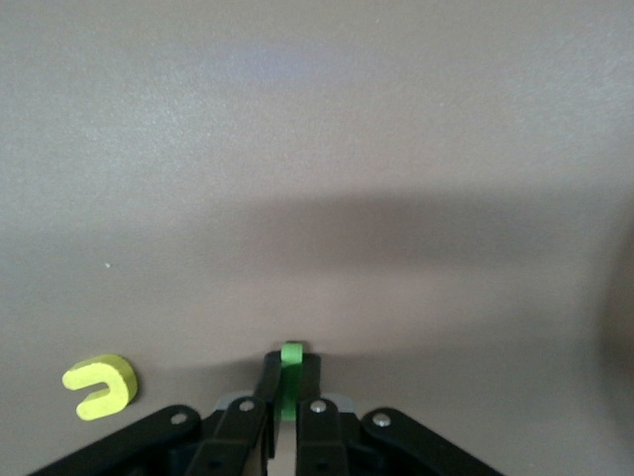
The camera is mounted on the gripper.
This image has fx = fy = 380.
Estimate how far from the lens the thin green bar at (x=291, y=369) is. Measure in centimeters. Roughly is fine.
I'd say 15 centimeters.

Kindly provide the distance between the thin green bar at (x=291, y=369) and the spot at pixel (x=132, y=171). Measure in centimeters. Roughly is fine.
It's about 10 centimeters.

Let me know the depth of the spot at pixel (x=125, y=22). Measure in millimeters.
It's 139 millimeters away.

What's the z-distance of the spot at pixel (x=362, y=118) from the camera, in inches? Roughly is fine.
I'd say 6 inches.

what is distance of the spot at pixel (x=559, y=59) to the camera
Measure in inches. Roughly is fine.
Depth: 5 inches.

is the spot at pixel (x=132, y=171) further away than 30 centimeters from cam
No

